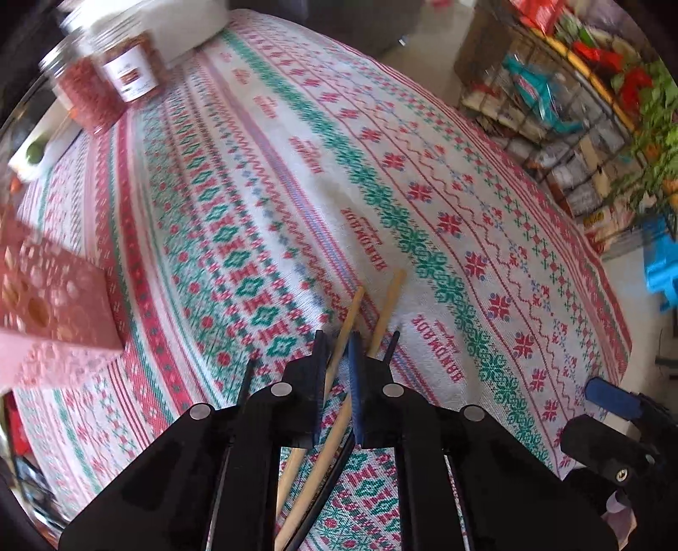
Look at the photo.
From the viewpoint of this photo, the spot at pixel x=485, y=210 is 143 mm away.
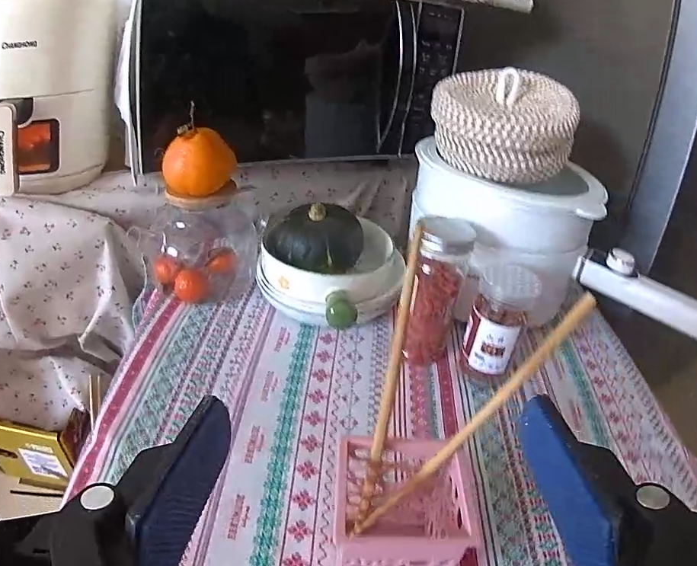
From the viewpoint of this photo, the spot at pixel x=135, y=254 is 587 mm away.
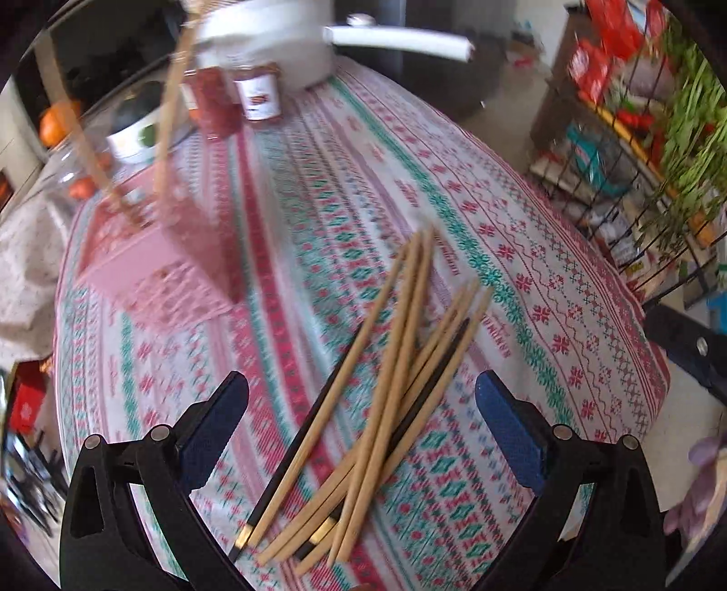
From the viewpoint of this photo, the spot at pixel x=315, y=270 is 204 mm away.
